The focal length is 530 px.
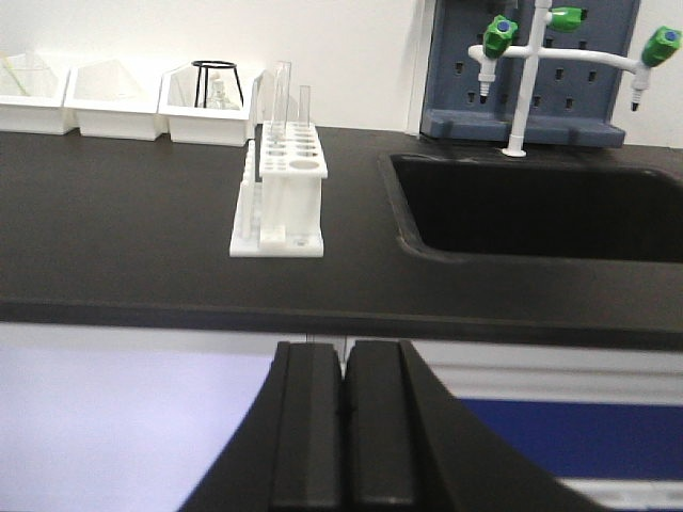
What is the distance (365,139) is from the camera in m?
1.078

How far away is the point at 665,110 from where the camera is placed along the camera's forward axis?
1178 mm

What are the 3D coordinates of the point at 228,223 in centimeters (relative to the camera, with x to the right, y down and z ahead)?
(-13.6, -2.0, 64.1)

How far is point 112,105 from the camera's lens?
0.918 metres

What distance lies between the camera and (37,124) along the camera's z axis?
3.091 ft

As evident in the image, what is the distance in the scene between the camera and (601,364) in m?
0.520

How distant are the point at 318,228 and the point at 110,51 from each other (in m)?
0.770

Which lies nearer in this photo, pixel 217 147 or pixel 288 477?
pixel 288 477

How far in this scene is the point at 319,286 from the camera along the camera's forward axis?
20.51 inches

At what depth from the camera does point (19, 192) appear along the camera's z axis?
0.684 meters

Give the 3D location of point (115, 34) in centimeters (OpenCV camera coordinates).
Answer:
(-45.8, -41.9, 108.7)

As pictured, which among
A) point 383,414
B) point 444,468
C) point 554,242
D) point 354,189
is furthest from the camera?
point 554,242

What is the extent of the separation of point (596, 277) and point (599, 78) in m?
0.703

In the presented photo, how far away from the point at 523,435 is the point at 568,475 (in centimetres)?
8.4

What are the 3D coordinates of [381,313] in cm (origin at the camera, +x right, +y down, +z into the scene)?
(3.7, 6.7, 48.6)

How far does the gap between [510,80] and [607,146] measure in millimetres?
237

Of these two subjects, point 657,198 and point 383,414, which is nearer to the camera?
point 383,414

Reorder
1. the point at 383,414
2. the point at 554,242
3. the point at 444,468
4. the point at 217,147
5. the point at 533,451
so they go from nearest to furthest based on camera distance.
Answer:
the point at 444,468 → the point at 383,414 → the point at 533,451 → the point at 217,147 → the point at 554,242

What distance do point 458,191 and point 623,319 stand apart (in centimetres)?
52.0

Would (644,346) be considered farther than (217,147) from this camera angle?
No

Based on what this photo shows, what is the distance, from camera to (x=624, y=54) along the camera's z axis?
1.093m

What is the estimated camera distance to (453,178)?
38.86 inches

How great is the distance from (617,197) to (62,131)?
102.1 cm
